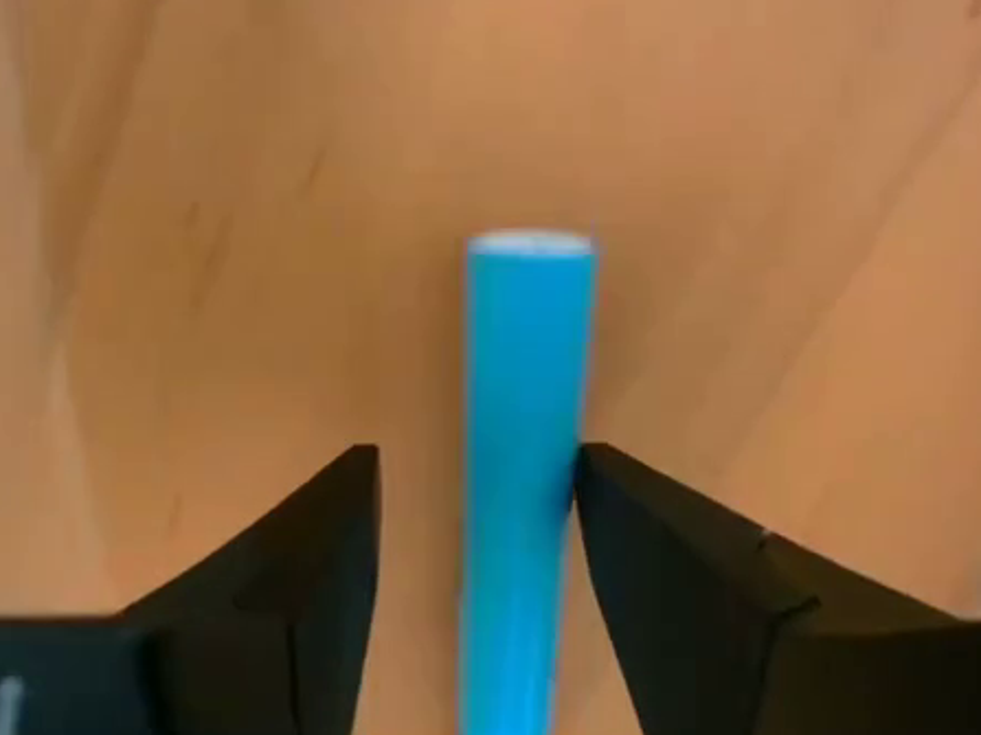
### Q: lateral offset of the blue marker seen at (530, 396) from the end effector's fingertips. Measure in meters.
right: 0.005 m

### Does the hand have to go higher or lower in its camera image to point at the blue marker seen at (530, 396)?
up

